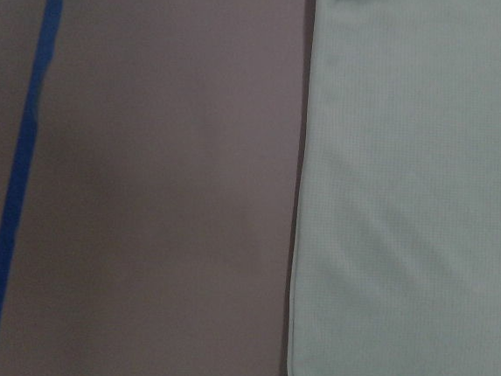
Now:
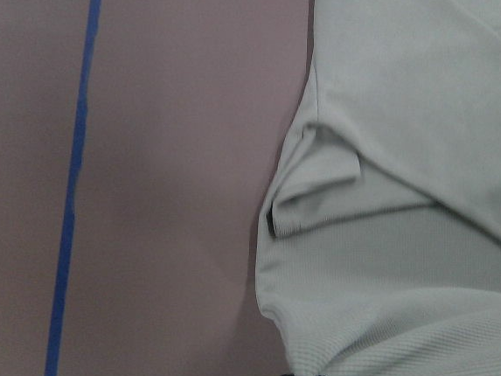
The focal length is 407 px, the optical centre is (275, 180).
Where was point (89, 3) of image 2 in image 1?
out of view
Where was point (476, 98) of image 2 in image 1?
out of view
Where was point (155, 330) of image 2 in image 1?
[153, 307]
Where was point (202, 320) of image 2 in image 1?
[224, 296]
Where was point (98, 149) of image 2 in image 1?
[79, 37]
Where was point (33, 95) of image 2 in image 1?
out of view
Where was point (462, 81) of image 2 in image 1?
out of view
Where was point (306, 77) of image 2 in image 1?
out of view
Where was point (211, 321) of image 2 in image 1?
[236, 298]
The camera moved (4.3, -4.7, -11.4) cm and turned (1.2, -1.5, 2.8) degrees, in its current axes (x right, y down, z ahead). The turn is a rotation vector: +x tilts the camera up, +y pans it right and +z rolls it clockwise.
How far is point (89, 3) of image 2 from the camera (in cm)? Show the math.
Match in image 1: out of view, so can't triangulate
Depth ≈ 36.7 cm
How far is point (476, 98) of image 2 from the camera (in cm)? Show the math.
Match in image 1: out of view, so can't triangulate
Depth ≈ 38.9 cm
